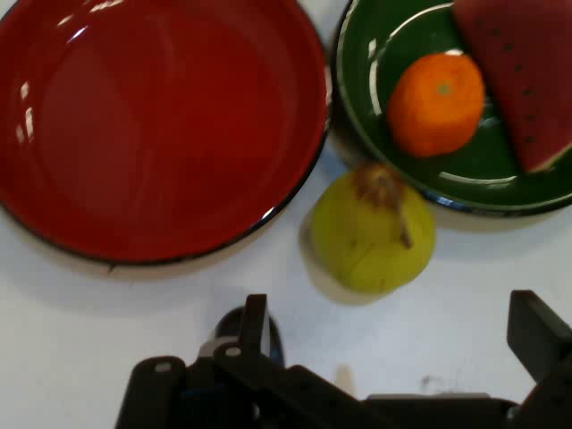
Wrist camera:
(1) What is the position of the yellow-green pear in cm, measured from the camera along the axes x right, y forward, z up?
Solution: (4.7, 29.9, -0.4)
